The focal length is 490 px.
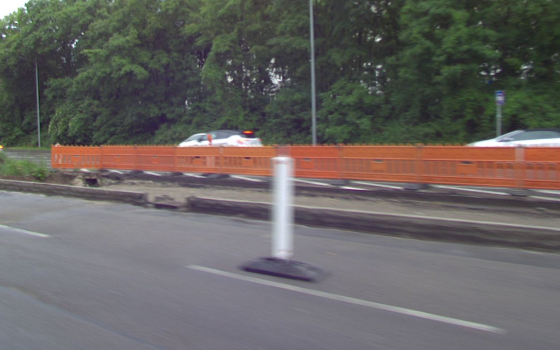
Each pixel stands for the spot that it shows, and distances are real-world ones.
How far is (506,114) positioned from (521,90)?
85.3 inches

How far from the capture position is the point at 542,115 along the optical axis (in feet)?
76.6

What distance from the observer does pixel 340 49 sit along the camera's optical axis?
30.8 m

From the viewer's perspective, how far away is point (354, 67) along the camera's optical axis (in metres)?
31.8

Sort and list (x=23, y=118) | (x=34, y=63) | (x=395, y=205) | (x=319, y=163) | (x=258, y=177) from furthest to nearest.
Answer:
(x=23, y=118), (x=34, y=63), (x=258, y=177), (x=319, y=163), (x=395, y=205)

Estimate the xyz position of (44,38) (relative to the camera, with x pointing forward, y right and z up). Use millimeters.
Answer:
(49592, -25658, 14441)

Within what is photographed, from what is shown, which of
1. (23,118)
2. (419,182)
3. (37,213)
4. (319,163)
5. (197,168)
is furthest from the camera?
(23,118)

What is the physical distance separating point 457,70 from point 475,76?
5.94 feet

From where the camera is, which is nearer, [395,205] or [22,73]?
[395,205]

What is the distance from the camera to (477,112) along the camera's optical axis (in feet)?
86.3

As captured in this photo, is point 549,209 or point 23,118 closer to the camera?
point 549,209

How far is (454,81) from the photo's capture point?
24559 mm

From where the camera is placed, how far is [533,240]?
760 cm

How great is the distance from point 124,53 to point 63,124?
11132 millimetres

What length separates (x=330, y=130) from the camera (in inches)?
1208

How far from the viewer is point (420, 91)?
27.5m

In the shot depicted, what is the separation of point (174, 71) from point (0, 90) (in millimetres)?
38182

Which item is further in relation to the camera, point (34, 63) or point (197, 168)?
point (34, 63)

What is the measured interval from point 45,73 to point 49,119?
545 centimetres

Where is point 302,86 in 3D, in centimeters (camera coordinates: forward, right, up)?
(3597, 156, 626)

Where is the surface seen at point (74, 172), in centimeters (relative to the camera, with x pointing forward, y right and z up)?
(1946, -852, 6)

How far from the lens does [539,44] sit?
974 inches

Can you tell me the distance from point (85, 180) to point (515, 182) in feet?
46.6
